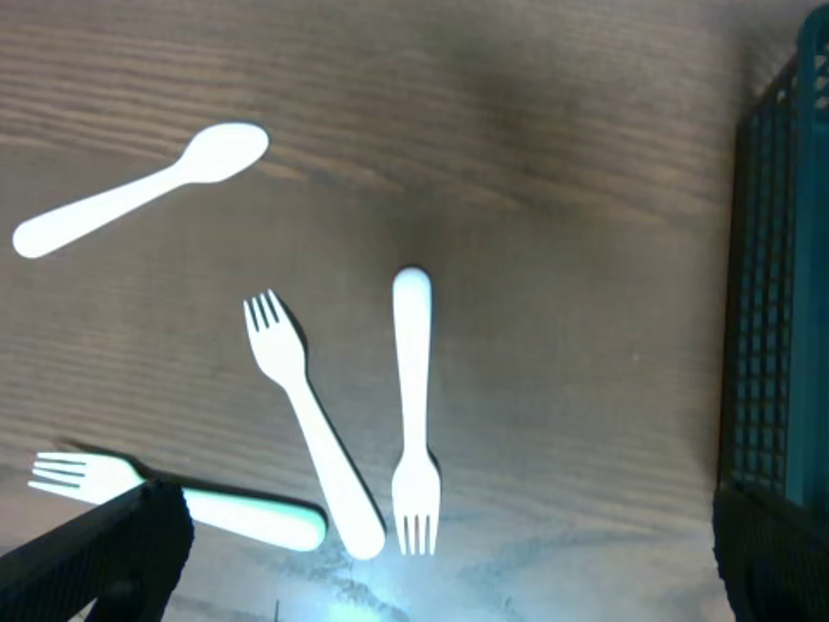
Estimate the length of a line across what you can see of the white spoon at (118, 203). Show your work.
Real size: about 15.9 cm
Opposite edges: (21, 254), (261, 130)
Apparent size = sqrt((261 - 21)^2 + (254 - 130)^2) = 270 px
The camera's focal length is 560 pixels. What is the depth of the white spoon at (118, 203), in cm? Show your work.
Distance = focal length * real size / apparent size = 560 * 15.9 / 270 = 33.0 cm
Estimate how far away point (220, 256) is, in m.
0.332
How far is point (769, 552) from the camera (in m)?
0.078
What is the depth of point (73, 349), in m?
0.322
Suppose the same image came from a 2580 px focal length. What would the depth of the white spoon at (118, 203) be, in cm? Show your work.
Distance = focal length * real size / apparent size = 2580 * 15.9 / 270 = 151.9 cm
